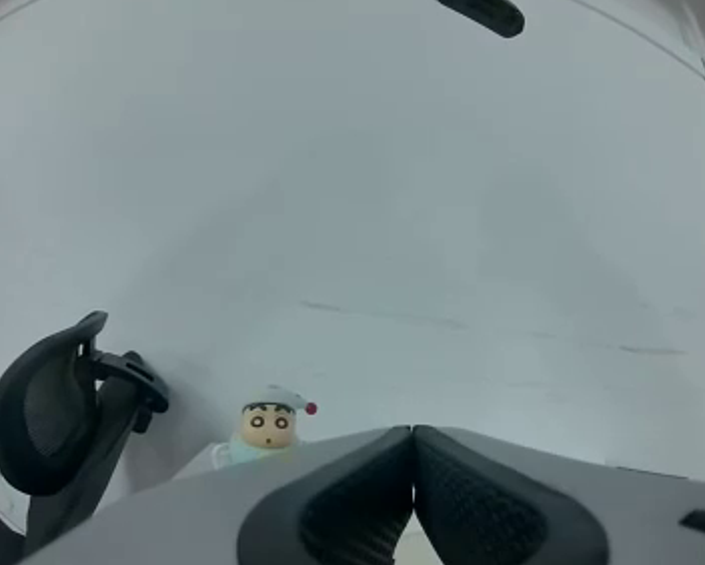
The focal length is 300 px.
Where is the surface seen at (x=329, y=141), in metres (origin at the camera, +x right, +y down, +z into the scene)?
(-0.056, -0.301, 0.618)

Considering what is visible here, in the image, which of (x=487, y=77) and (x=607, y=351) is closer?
(x=607, y=351)

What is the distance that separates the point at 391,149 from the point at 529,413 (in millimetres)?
651

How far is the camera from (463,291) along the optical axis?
0.578 metres

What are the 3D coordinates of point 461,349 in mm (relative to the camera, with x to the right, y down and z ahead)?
(217, 137, 570)

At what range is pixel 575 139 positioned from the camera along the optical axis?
22.96 inches

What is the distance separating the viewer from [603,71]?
58.7cm

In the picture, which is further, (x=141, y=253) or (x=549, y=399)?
(x=141, y=253)

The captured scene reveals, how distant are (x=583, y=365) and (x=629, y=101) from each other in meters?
0.799

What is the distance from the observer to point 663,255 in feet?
1.800

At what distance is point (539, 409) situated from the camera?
0.547m

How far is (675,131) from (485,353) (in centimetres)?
97.9

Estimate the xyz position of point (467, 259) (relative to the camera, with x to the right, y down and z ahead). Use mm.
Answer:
(233, -48, 582)

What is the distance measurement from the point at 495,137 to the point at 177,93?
78.4 cm

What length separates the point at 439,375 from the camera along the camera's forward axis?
0.568 m

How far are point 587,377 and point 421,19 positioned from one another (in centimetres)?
100.3

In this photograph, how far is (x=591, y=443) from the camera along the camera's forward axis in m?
0.531

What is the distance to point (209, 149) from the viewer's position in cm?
63.6

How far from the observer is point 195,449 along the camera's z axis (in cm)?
59.0

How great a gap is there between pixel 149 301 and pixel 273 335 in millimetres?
297
